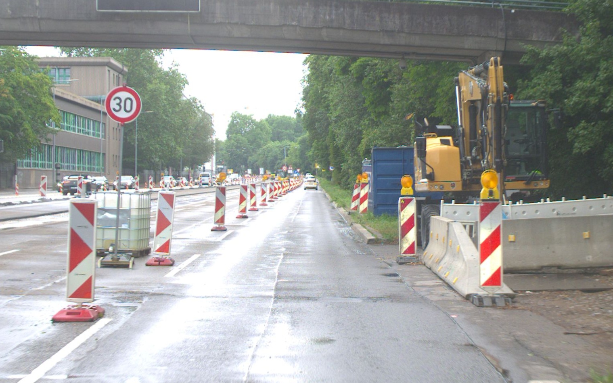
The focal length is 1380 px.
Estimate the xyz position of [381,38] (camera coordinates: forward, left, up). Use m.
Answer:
(33.32, -1.80, 3.67)

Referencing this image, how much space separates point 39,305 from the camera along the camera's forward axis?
619 inches

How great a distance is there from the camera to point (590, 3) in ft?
105

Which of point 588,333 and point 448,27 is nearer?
point 588,333

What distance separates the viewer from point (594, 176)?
36192mm

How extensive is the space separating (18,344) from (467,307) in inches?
233

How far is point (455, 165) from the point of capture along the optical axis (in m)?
29.2

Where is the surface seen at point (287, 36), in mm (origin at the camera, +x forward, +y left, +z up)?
(33438, 471, 3725)

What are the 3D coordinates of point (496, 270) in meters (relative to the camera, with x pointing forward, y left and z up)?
(16.58, -2.28, -0.94)

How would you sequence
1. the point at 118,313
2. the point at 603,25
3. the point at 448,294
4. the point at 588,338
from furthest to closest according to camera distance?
the point at 603,25
the point at 448,294
the point at 118,313
the point at 588,338

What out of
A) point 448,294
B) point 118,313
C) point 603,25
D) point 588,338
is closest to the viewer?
point 588,338

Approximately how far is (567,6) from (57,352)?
2888cm

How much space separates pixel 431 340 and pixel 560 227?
9.14 metres

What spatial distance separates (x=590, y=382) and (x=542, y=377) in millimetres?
416

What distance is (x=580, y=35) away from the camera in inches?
1285

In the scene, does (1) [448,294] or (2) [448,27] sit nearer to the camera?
(1) [448,294]

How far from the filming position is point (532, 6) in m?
37.1

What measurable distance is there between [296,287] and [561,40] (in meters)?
16.6

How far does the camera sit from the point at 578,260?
21.4 meters

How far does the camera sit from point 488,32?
1308 inches

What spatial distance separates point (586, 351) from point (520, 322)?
7.04ft

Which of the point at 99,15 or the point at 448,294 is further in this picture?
the point at 99,15

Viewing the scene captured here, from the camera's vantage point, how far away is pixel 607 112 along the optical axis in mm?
34099
